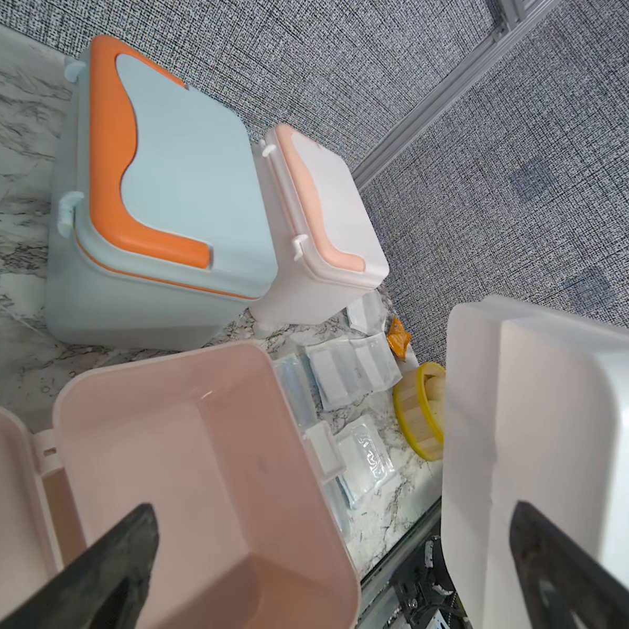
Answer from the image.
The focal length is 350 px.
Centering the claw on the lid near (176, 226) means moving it 108 mm left and 30 mm up.
